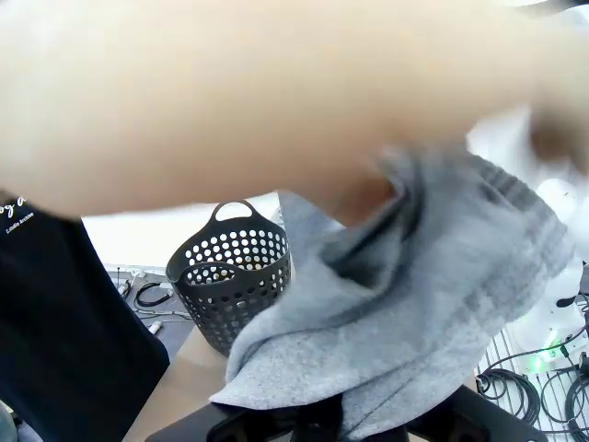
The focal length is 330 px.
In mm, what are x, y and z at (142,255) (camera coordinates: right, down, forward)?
(-536, 107, 1096)

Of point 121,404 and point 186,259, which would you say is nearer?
point 121,404

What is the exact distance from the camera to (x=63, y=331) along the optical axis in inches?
16.74

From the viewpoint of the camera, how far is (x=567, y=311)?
1.758ft

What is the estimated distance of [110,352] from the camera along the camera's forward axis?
1.659ft

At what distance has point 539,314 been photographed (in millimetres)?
584

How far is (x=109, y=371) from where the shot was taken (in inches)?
19.40

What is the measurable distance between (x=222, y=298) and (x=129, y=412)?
0.991 ft

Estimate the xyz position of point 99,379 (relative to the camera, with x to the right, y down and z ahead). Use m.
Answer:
(-0.339, 0.271, 0.470)

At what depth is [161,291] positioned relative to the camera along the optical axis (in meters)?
2.351

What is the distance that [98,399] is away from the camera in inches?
18.02

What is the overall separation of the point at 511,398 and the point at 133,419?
0.761 metres

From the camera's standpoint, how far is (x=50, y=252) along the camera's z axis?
42.3 cm

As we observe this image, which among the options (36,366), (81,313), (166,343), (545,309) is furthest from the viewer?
(166,343)

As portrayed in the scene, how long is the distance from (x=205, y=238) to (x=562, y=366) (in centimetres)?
88.1

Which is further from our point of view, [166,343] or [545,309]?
[166,343]

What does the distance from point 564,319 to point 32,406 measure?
3.424ft

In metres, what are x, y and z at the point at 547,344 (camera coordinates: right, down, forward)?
(0.581, 0.274, 0.568)

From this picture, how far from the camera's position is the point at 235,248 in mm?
741

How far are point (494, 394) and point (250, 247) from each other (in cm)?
63.4

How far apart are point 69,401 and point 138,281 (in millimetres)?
2267

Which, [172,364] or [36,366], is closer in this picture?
[36,366]

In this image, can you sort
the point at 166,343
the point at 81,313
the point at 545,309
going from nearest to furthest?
the point at 81,313 < the point at 545,309 < the point at 166,343
